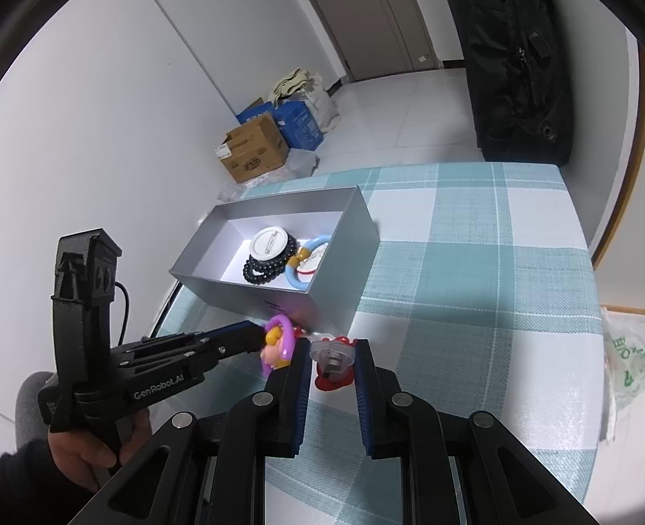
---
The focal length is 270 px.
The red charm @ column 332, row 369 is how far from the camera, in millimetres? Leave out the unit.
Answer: 112
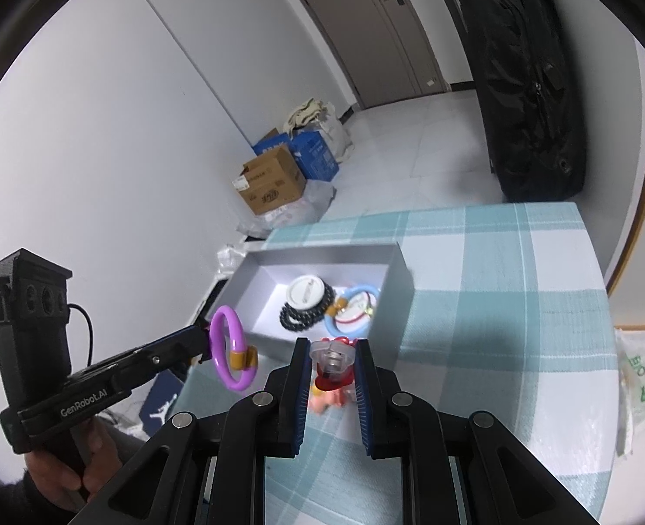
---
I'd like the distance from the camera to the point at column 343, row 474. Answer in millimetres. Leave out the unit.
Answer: 151
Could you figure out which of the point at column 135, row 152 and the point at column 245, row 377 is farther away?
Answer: point at column 135, row 152
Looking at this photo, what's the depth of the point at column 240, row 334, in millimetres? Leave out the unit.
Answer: 137
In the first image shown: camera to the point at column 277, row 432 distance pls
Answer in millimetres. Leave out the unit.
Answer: 65
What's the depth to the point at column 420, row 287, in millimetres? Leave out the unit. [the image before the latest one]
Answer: 189
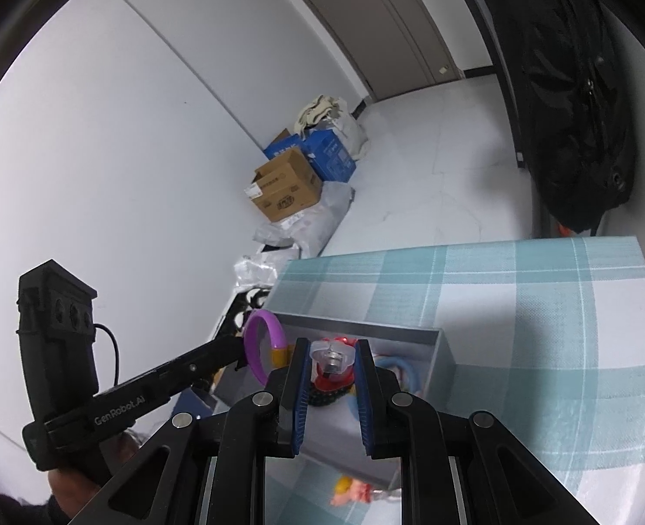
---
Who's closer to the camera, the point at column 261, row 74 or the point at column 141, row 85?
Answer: point at column 141, row 85
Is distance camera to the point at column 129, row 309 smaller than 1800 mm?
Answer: Yep.
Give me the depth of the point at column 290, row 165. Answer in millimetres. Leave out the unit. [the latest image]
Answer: 1015
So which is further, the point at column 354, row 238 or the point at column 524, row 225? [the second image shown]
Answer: point at column 354, row 238
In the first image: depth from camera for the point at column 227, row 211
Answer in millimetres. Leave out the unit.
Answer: 288
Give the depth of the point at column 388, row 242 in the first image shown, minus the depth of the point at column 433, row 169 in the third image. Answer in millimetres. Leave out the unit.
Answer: -817
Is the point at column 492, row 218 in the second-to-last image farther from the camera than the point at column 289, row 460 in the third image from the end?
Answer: Yep.
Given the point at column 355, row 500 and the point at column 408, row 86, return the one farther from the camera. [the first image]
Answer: point at column 408, row 86
